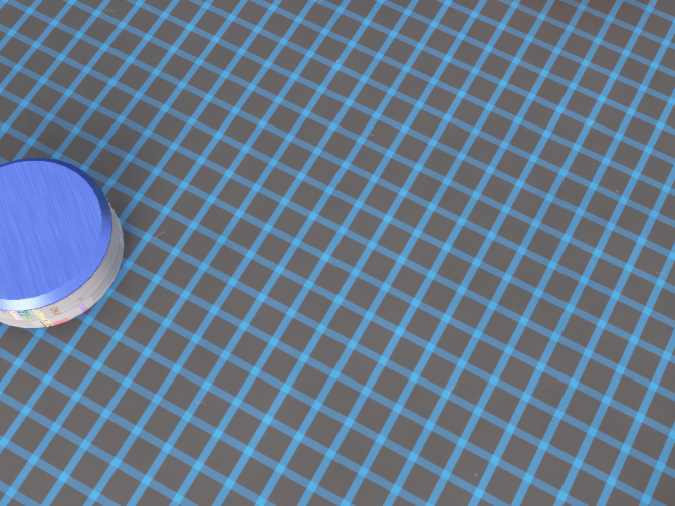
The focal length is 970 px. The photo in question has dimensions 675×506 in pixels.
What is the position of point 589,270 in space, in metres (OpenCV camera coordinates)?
(0.133, 0.009, 0.511)

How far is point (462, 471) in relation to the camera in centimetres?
47.1

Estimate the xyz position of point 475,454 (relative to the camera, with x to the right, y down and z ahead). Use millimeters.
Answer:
(68, 99, 474)

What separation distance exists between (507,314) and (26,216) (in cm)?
25.0

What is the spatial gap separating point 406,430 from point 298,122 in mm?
185

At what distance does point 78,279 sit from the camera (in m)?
0.480

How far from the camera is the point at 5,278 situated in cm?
48.0

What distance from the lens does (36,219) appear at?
492 millimetres

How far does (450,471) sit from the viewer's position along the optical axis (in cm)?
47.1

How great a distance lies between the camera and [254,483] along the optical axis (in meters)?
0.472

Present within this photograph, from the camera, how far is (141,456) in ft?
1.570

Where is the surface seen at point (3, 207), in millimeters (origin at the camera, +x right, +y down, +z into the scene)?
(-168, -23, 495)

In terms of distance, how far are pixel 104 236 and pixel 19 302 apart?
5.2 centimetres

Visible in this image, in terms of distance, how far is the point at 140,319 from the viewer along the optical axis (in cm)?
50.7

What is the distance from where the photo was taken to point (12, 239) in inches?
19.20
